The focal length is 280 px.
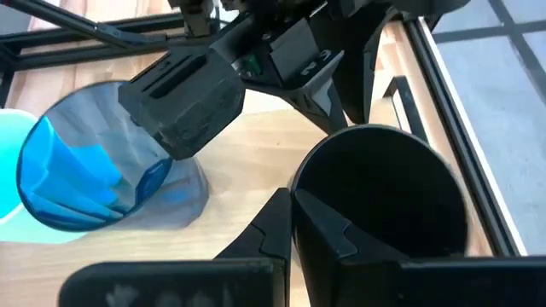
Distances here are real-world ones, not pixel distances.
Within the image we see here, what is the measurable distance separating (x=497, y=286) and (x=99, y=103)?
0.205 m

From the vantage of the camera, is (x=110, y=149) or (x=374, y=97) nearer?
(x=110, y=149)

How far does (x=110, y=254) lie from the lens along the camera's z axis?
23.9cm

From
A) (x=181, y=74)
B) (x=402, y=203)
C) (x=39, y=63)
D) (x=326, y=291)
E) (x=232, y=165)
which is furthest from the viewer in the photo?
(x=39, y=63)

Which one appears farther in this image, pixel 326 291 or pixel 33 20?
pixel 33 20

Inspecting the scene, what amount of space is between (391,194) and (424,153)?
0.030 m

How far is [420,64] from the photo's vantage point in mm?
473

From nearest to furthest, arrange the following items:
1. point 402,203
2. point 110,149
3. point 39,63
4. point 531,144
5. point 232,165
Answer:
point 402,203
point 110,149
point 232,165
point 39,63
point 531,144

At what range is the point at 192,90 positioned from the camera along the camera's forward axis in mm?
87

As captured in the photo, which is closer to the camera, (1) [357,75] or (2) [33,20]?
(1) [357,75]

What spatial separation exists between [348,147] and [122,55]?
0.527 meters

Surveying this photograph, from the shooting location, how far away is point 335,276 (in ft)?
0.211

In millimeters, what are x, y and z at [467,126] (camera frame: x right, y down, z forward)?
(298, -41, 420)

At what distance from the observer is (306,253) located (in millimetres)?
88

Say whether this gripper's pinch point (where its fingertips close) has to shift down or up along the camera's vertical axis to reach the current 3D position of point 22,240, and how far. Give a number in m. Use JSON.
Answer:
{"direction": "down", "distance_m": 0.043}

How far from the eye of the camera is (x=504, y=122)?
1.278m

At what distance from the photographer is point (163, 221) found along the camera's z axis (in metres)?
0.188

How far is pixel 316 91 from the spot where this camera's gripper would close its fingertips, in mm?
55

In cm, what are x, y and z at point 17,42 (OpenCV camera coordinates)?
(-48.1, -20.9, 52.0)

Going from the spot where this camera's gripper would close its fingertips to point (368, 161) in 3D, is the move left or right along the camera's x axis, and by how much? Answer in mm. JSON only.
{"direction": "right", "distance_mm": 38}

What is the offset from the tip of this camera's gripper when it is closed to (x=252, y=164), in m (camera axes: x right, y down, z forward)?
(-0.030, -0.008, 0.154)

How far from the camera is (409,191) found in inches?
5.37

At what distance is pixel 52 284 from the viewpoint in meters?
0.233

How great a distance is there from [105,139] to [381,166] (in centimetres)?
18.6

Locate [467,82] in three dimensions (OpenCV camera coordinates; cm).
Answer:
(97.1, -35.2, 136.5)

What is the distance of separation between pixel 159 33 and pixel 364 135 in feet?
1.703

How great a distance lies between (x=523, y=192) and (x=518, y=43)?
0.836 metres
